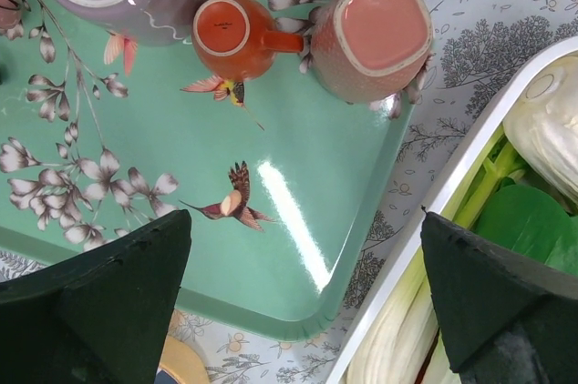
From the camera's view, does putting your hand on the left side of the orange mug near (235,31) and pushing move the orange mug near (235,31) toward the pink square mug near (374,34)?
yes
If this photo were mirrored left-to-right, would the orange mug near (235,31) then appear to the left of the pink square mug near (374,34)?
no
